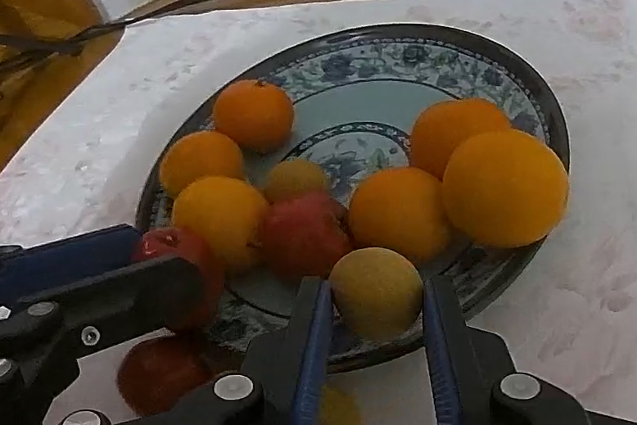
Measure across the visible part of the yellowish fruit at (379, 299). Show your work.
Physical span: about 2.5 cm
Edges: (367, 247), (390, 341)
Span in pixels = sqrt((390 - 367)^2 + (341 - 247)^2) = 97 px
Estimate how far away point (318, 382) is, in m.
0.090
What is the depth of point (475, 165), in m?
0.139
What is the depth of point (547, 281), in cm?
15.6
